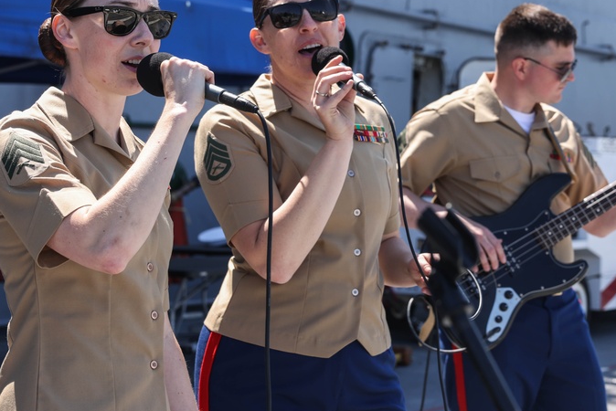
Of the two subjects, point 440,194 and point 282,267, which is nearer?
point 282,267

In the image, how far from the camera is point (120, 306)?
2.09m

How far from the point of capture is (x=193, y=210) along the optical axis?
11361 millimetres

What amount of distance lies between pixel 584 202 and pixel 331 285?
4.74ft

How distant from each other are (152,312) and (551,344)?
1.67 m

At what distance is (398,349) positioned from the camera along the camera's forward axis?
9.08 metres

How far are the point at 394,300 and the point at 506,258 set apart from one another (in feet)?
20.4

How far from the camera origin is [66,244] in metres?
1.98

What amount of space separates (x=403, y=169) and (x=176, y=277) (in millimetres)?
4776

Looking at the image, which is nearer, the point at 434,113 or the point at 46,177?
the point at 46,177

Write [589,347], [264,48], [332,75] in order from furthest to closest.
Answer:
[589,347], [264,48], [332,75]

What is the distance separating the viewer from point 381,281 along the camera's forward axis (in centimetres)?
282

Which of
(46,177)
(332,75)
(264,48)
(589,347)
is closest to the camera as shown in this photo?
(46,177)

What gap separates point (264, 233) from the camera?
8.33 ft

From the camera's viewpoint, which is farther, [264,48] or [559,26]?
[559,26]

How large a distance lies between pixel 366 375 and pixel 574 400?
1060 mm

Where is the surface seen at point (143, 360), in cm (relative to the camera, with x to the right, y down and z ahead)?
(-33, 31, 213)

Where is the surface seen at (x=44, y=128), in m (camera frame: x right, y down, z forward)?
(-0.52, -0.15, 2.12)

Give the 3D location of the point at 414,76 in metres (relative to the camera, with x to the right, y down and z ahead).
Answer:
(1.41, -1.72, 14.15)

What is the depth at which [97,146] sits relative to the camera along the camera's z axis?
2222 mm

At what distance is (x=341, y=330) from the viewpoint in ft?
8.62

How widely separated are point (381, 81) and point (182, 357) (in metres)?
11.1

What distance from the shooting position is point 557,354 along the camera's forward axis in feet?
11.2
